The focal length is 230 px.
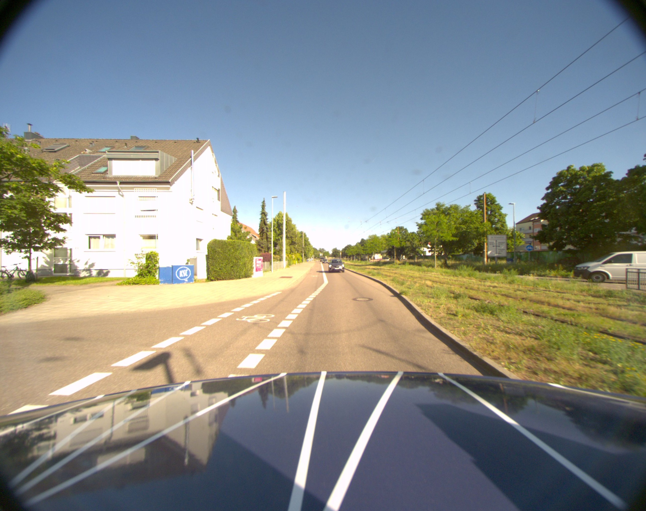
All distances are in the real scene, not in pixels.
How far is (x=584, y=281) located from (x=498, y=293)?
8.15 m

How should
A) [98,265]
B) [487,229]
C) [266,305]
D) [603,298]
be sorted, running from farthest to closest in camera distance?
[487,229] → [98,265] → [603,298] → [266,305]

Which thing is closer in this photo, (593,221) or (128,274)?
(128,274)

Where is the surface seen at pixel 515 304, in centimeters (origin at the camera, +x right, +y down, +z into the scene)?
(727, 175, 863)

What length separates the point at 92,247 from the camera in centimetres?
1683

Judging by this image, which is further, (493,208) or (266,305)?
(493,208)

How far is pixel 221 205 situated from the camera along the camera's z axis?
24.4 metres

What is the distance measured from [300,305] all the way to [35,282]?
615 inches

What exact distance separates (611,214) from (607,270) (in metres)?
11.1

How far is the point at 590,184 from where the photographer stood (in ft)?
71.0

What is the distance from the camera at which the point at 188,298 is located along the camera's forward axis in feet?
32.8

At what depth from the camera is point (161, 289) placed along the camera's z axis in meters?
11.7

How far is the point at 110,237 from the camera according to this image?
16.9m

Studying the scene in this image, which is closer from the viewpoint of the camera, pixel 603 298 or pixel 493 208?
pixel 603 298

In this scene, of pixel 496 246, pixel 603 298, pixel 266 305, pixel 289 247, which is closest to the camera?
pixel 266 305

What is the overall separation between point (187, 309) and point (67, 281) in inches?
493

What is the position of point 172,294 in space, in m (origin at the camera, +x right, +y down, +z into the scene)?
(-7.18, 1.71, 10.71)

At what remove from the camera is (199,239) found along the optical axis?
19.8 meters

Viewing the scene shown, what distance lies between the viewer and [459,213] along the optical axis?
35.8 metres

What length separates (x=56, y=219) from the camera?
391 inches

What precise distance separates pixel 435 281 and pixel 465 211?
21456 mm

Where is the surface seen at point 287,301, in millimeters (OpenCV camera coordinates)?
(-1447, 1740, 9073)

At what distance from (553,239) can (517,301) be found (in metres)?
23.0
